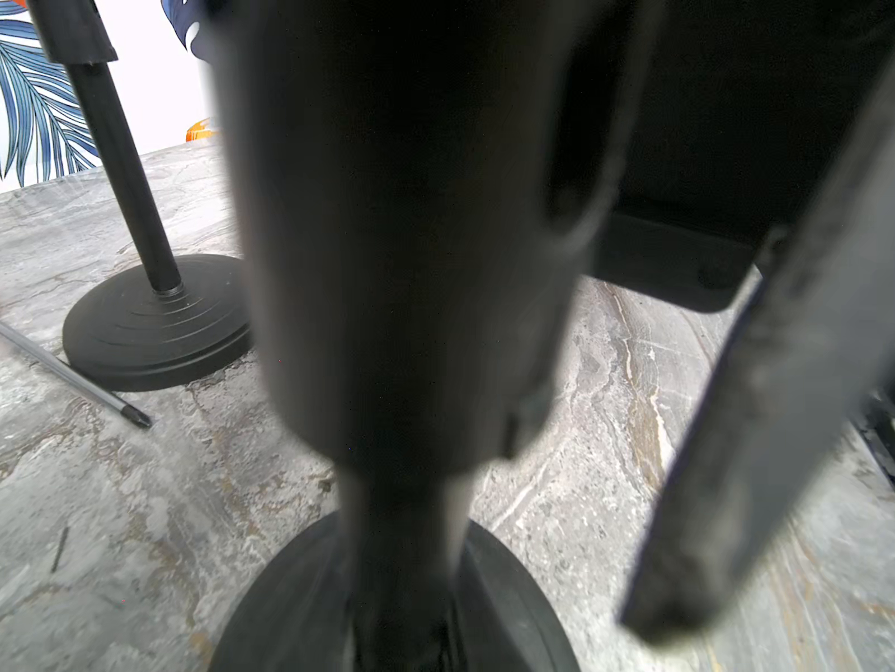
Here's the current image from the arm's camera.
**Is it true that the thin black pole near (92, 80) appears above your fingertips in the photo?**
Yes

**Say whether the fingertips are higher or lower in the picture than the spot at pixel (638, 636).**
Higher

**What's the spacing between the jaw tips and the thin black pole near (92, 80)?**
About 20.6 centimetres

